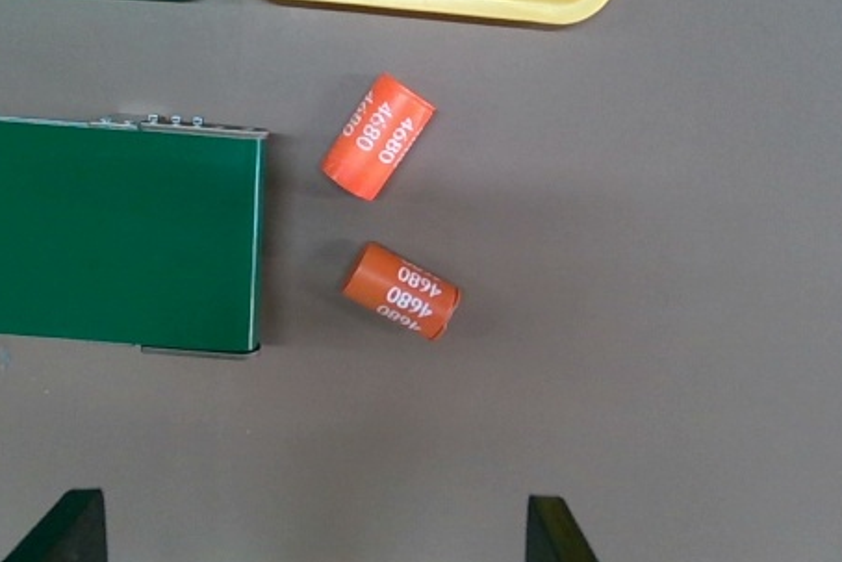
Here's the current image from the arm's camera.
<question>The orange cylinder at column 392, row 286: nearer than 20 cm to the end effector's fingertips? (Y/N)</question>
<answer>N</answer>
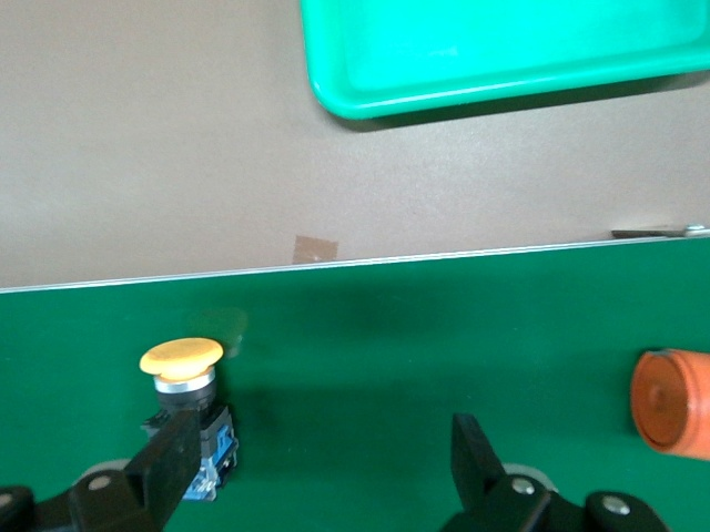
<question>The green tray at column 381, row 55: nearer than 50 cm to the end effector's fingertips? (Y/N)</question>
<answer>Y</answer>
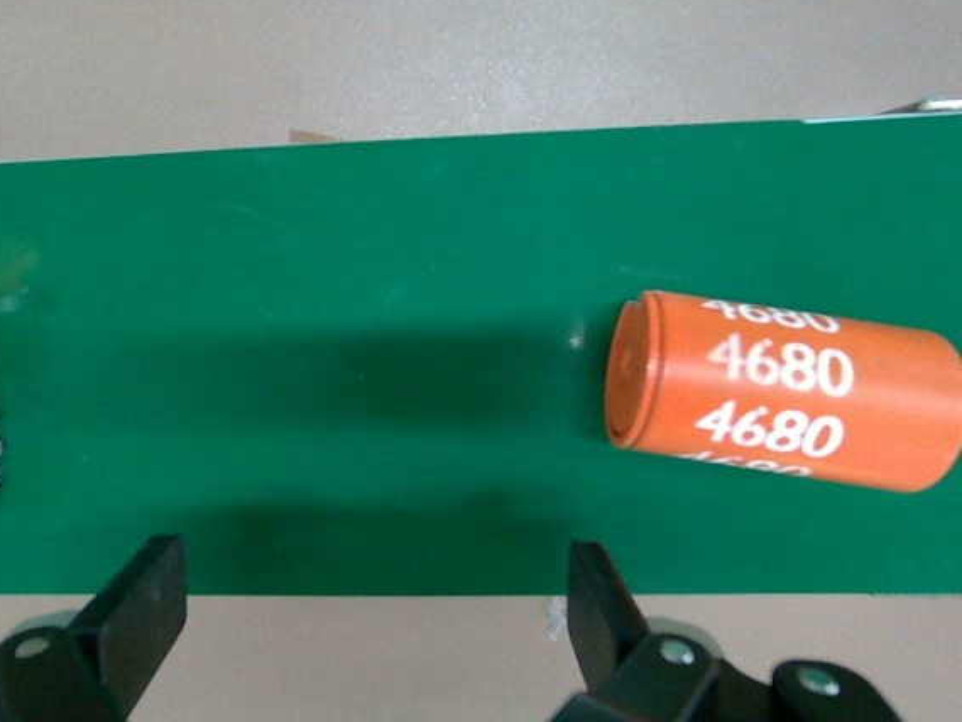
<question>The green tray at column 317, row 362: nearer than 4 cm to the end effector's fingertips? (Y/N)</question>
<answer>N</answer>
